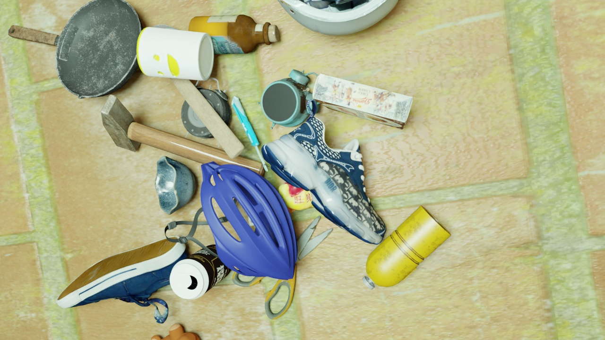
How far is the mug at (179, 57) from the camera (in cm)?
74.5
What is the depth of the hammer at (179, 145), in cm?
79.9
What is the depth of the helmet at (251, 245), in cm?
76.0
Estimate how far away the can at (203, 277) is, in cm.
79.6
